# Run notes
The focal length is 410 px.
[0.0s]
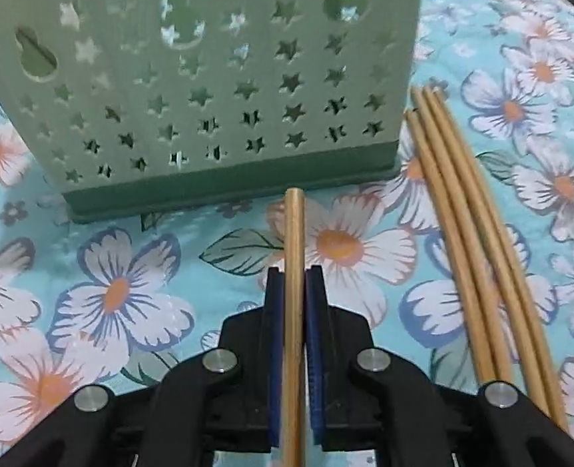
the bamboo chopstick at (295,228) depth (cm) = 13
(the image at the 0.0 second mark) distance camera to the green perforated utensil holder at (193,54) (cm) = 14
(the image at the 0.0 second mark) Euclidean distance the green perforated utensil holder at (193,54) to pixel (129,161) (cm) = 7
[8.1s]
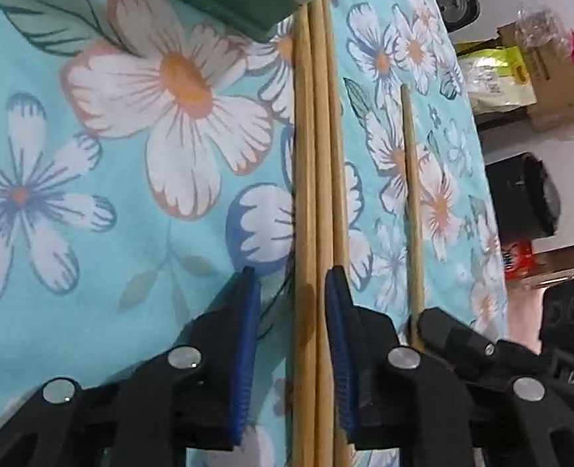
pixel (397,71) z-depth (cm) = 23
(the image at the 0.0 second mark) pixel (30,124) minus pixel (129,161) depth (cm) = -3
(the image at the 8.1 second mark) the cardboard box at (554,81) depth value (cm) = 139
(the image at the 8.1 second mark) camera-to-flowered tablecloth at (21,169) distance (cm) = 8
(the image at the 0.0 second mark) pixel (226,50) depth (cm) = 14
